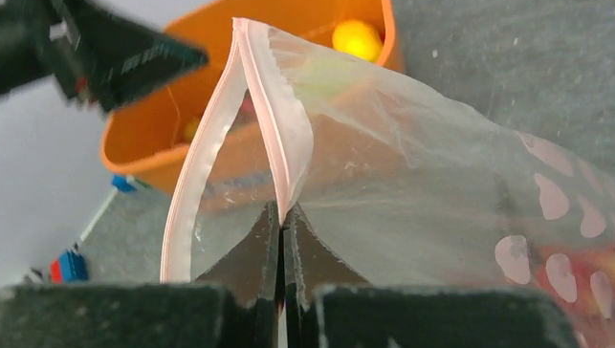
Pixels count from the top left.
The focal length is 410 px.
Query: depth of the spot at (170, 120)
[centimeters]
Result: About 63.9 cm.
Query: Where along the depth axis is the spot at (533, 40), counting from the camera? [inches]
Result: About 20.1 in.
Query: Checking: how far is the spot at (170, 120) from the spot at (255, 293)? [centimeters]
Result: About 61.3 cm.
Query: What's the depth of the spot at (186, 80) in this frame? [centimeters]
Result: About 66.1 cm.
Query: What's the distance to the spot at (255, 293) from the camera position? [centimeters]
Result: About 7.2 cm.
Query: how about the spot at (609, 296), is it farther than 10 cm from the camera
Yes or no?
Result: Yes.
